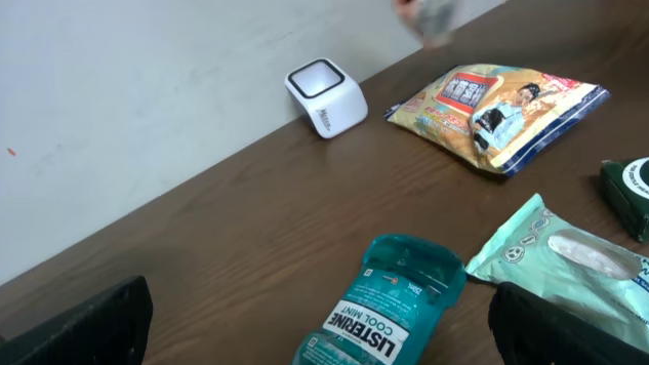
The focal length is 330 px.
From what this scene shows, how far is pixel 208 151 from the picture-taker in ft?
1.894

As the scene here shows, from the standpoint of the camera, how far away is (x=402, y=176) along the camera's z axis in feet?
1.222

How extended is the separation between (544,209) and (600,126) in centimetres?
15.8

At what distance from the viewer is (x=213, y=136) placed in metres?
0.571

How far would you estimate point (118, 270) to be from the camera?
17.23 inches

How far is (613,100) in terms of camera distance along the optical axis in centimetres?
34.0

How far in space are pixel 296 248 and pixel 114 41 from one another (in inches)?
15.76

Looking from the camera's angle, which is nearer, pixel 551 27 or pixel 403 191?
pixel 403 191

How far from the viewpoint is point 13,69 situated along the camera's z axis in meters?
0.441

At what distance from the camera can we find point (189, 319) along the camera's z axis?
1.058 ft

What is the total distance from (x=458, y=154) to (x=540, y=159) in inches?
2.94

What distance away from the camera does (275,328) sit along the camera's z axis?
0.278 meters

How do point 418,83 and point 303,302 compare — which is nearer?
point 303,302

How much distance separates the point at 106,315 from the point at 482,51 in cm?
61.8

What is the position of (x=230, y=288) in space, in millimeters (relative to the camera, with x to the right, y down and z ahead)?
(-95, 107, 335)

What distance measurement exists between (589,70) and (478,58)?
6.55 inches

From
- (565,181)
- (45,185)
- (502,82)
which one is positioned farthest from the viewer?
(45,185)

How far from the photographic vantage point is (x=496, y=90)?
0.324m

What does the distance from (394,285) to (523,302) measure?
0.519 ft

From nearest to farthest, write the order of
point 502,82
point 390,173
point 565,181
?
point 565,181 → point 502,82 → point 390,173

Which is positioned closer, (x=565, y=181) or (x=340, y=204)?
(x=565, y=181)

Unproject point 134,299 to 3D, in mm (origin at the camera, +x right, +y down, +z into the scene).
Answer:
(-50, 31, 88)

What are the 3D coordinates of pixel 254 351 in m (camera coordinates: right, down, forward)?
(-0.057, 0.137, 0.269)
